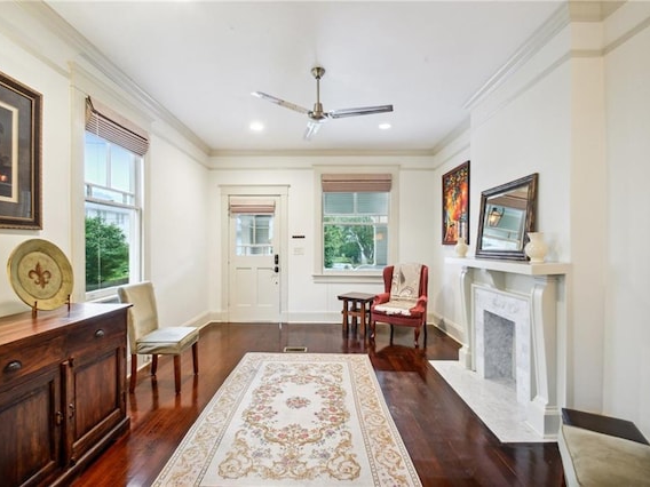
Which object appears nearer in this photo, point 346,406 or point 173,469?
point 173,469

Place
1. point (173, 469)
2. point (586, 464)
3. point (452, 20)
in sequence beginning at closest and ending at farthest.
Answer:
point (586, 464)
point (173, 469)
point (452, 20)

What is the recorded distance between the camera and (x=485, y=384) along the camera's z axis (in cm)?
294

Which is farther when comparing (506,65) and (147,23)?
(506,65)

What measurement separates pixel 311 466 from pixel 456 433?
105 cm

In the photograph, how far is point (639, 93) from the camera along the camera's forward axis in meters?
1.83

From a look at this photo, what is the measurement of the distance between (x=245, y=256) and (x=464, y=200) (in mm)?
3424

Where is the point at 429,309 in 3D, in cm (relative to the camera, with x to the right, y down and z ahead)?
(171, 108, 518)

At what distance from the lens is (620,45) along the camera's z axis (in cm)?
195

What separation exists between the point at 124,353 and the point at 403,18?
117 inches

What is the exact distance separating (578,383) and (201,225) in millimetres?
4762

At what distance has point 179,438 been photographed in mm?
2106

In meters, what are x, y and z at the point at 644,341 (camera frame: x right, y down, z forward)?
(1.82, 0.56, 1.80)

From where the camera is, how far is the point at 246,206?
521 centimetres

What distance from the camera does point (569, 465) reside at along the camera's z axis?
1.32 metres

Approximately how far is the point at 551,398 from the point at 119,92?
4.27 meters

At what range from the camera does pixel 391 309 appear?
4136 mm

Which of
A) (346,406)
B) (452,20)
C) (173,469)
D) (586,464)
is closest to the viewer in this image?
(586,464)

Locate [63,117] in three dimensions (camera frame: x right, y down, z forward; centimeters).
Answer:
(-190, -92, 229)

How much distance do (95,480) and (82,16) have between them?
2899 millimetres

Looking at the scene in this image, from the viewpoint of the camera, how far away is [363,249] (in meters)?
5.30

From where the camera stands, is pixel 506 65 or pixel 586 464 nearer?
pixel 586 464

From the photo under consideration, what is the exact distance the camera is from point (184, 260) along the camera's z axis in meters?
4.31
